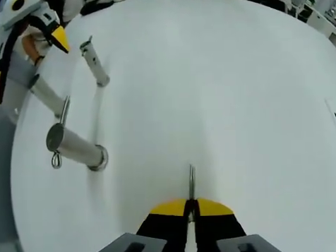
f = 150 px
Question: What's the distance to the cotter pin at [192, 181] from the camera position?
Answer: 4.9 inches

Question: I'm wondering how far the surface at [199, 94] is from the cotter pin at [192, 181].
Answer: 3.7 inches

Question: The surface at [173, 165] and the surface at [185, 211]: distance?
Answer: 2.1 inches

